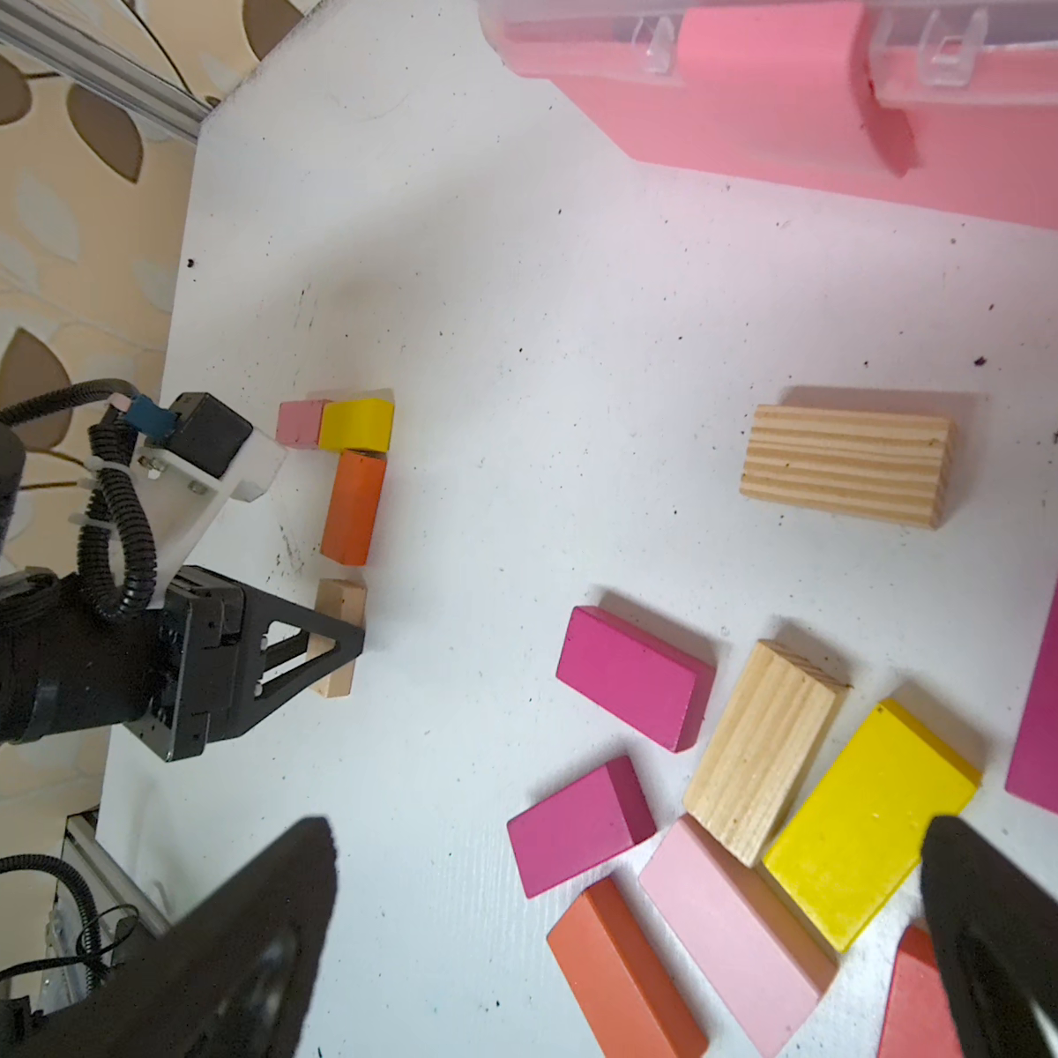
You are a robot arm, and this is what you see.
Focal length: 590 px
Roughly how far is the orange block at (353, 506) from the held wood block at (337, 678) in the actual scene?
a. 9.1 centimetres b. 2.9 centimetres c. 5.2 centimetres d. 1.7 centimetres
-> a
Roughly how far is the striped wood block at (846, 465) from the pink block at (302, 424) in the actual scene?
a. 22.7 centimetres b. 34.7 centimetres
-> b
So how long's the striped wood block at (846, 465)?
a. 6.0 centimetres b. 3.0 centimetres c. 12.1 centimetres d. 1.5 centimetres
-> a
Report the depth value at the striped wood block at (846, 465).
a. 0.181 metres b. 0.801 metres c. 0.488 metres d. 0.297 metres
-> a
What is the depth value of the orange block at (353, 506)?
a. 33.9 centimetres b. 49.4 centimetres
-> a
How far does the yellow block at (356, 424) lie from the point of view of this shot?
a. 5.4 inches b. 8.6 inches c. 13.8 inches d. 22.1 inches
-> c
